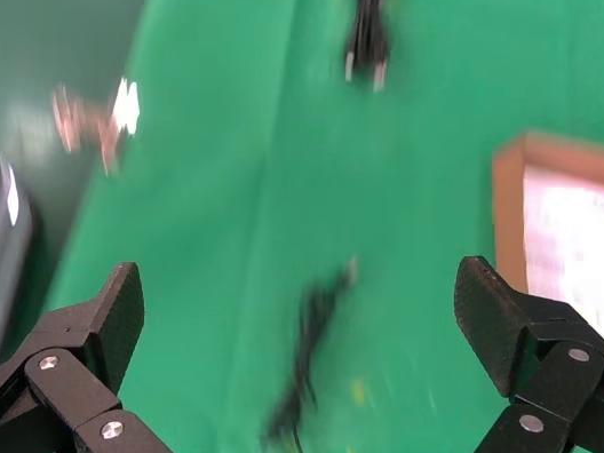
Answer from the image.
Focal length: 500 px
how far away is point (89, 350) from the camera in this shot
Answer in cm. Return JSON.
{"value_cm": 10.6}
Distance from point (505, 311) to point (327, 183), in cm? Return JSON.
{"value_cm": 35.7}
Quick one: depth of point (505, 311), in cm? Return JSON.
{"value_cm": 12.2}
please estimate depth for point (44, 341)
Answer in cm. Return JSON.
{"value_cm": 10.3}
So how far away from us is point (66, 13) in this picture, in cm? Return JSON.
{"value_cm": 45.4}
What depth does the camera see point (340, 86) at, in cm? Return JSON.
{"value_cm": 51.0}
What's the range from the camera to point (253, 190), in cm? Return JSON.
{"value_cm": 45.0}
